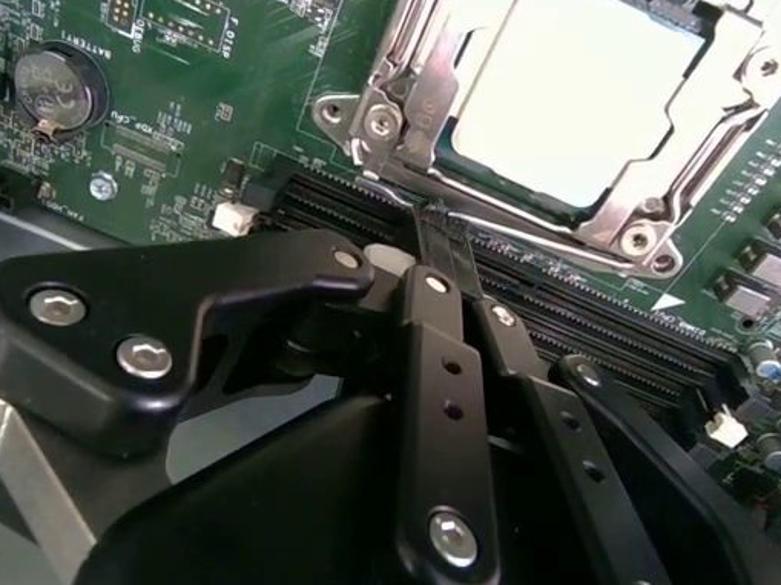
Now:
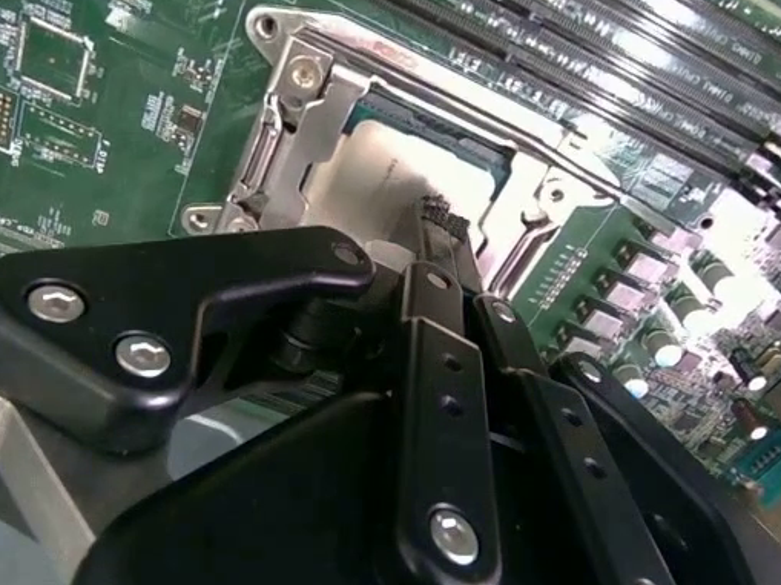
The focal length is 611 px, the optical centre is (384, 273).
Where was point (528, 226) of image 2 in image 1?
[724, 113]
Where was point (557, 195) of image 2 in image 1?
[768, 69]
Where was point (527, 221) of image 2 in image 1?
[723, 107]
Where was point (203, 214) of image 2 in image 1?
[338, 105]
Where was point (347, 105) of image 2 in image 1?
out of view
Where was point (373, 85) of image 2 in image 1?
out of view
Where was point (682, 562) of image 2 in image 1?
on the gripper
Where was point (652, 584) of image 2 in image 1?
on the gripper
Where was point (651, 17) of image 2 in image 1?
out of view
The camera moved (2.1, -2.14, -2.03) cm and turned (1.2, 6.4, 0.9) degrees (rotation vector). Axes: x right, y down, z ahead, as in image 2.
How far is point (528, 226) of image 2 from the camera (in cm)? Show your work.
Same point in image 1: (724, 113)
Lens distortion: small
Without the rotation = (724, 113) rotated by (-1.2, -6.4, -0.9) degrees = (636, 130)
Disparity in x = 636 - 528 = 108 px
Pixels from centre = 636 - 384 = 252 px
Depth = (focal length × move right - pixels from centre × move ahead) / disparity = (611 × 2.1 - 252 × (-2.03)) / 108 = (1283.1 - (-511.56)) / 108 = 1794.66 / 108 = 16.6 cm
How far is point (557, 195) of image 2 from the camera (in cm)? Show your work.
Same point in image 1: (768, 69)
Lens distortion: small
Without the rotation = (768, 69) rotated by (-1.2, -6.4, -0.9) degrees = (674, 90)
Disparity in x = 674 - 557 = 117 px
Pixels from centre = 674 - 384 = 290 px
Depth = (focal length × move right - pixels from centre × move ahead) / disparity = (611 × 2.1 - 290 × (-2.03)) / 117 = (1283.1 - (-588.7)) / 117 = 1871.8 / 117 = 16.0 cm
